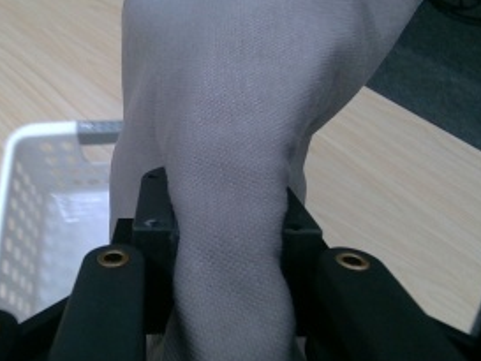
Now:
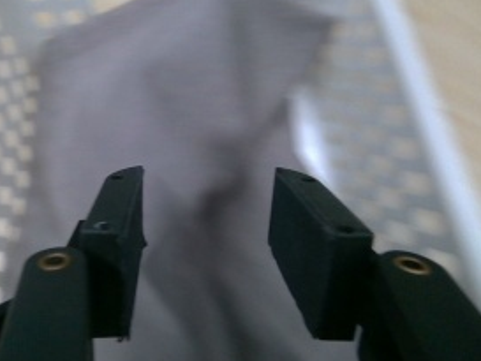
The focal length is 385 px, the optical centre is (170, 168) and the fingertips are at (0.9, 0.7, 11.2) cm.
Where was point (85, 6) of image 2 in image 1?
[78, 155]
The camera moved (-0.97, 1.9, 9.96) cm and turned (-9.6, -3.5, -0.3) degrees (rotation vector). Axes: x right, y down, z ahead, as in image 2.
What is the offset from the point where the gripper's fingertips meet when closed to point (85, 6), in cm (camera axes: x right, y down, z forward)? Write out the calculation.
In image 1: (78, 155)
Lens distortion: small
With the camera's turn undone = (78, 155) rotated by (9.6, 3.5, 0.3) degrees = (101, 90)
Disparity in y = 90 - 6 = 84 px
Pixels from centre = 90 - 168 = -78 px
Depth = (focal length * move down - pixels from centre * move ahead) / disparity = (385 * 1.9 - (-78) * 9.96) / 84 = (731.5 - (-776.88)) / 84 = 1508.38 / 84 = 18.0 cm
Right of the camera = (x - centre x) * depth / focal length = (85 - 170) * 18.0 / 385 = -4.0 cm
Down from the camera = (y - centre y) * depth / focal length = (6 - 168) * 18.0 / 385 = -7.6 cm
Offset = (right, down, depth) - fingertips = (-4.0, -7.6, 18.0) - (0.9, 0.7, 11.2) = (-4.9, -8.3, 6.8) cm
Is that point where the fingertips would close? no
